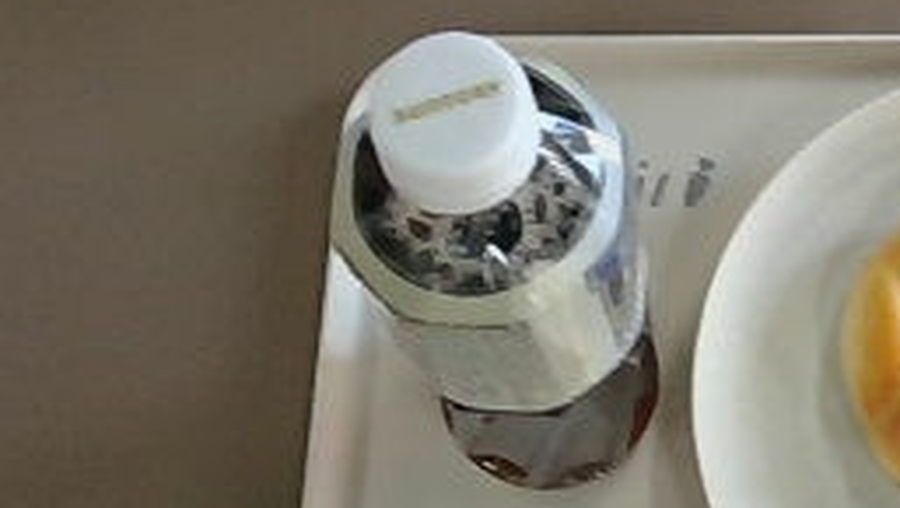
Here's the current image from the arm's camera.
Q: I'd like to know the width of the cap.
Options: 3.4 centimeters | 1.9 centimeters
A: 3.4 centimeters
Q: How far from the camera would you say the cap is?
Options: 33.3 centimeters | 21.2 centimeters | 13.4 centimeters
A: 33.3 centimeters
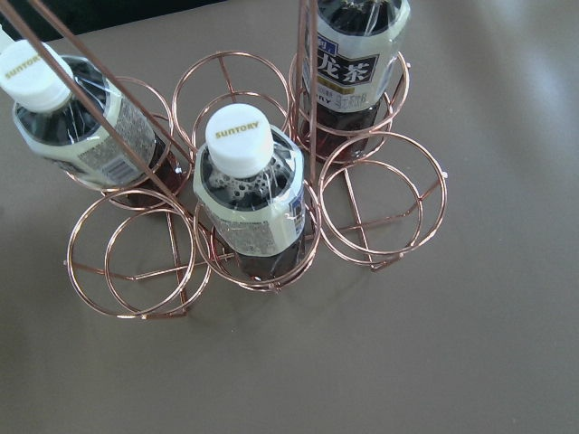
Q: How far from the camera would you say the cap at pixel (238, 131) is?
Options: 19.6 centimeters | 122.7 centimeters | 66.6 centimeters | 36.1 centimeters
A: 19.6 centimeters
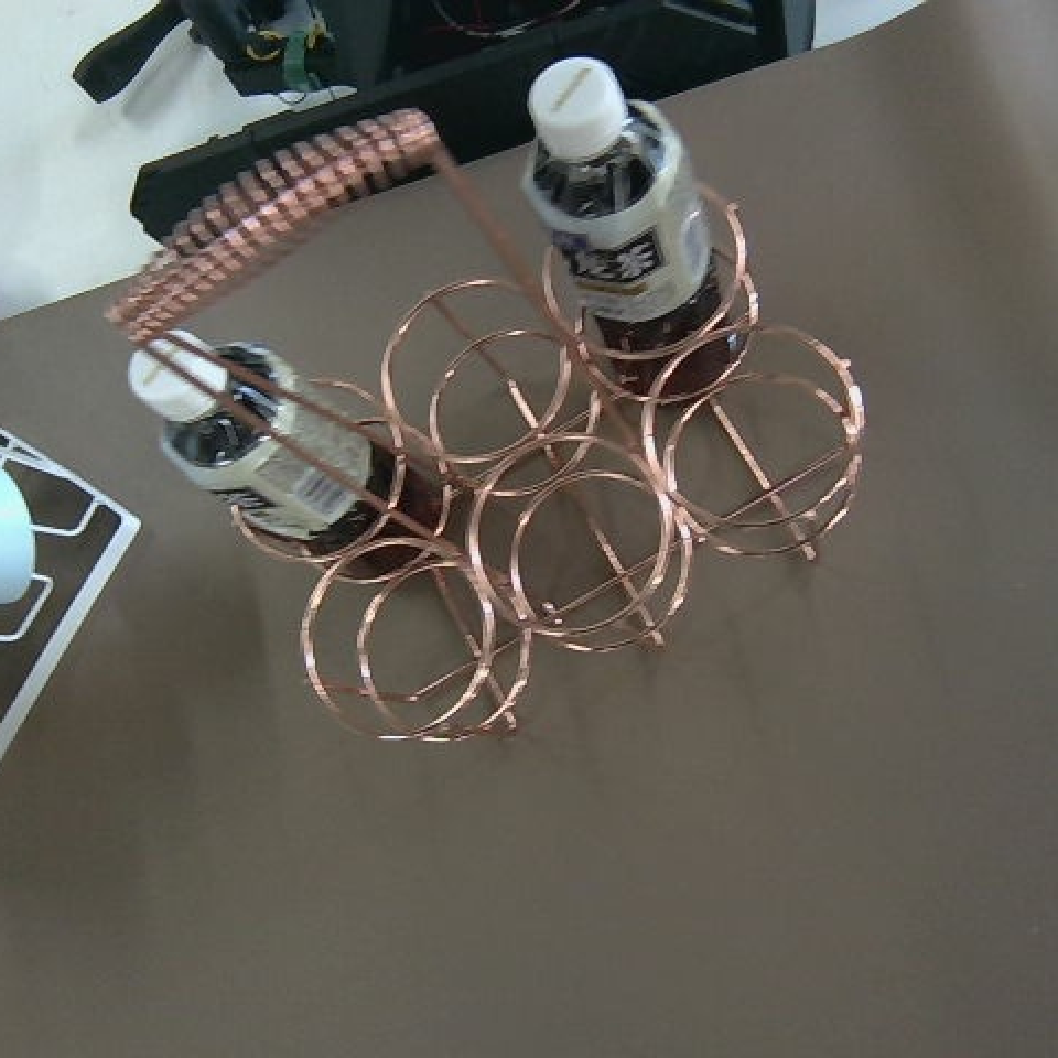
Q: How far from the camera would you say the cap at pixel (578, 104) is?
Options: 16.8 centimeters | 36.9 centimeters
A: 36.9 centimeters
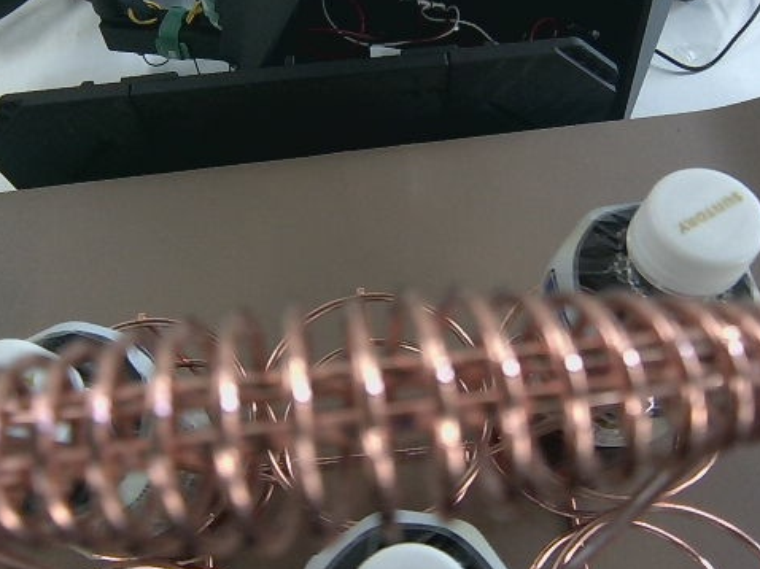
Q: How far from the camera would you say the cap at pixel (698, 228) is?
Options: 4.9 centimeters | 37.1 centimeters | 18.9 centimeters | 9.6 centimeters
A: 18.9 centimeters
